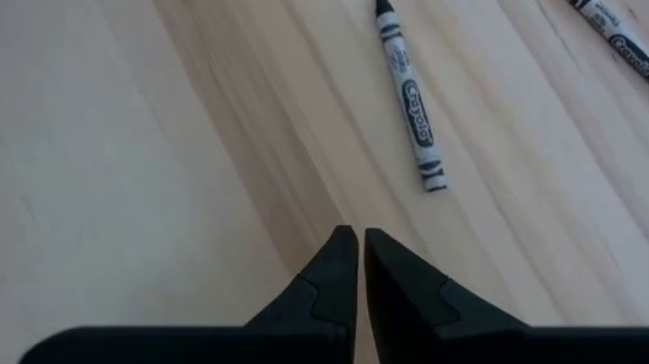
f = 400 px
Operator: In this picture, how far from the camera is the grey crayon @ (x=407, y=90)?
Robot: 164 mm
Operator: Which is the far one, point (x=573, y=65) or point (x=493, y=247)?
Robot: point (x=573, y=65)
Operator: Let me know the depth of point (x=459, y=55).
Robot: 177 mm
